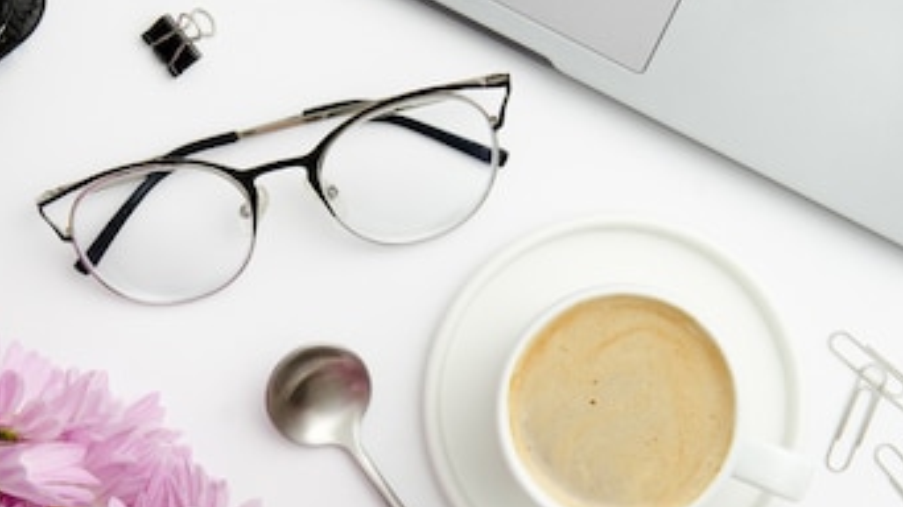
is the white coffee cup seen at (x=629, y=415) closer than 0.3 metres to the camera
=> No.
How long would a straight line from the white saucer seen at (x=481, y=373) to the eyeglasses seen at (x=344, y=170) be?
=> roughly 0.069 metres
What's the distance to the point at (x=22, y=392) from the camera position?
=> About 0.590 metres.
For this image, determine the depth of the point at (x=468, y=6).
=> Around 0.674 metres.
How far is the silver paper clip seen at (x=867, y=397) from me, looking through this camera?
=> It's roughly 0.693 metres from the lens.
How far into the scene is the eyeglasses seen at (x=344, y=170), counting from the camera?
=> I'd estimate 0.691 metres.
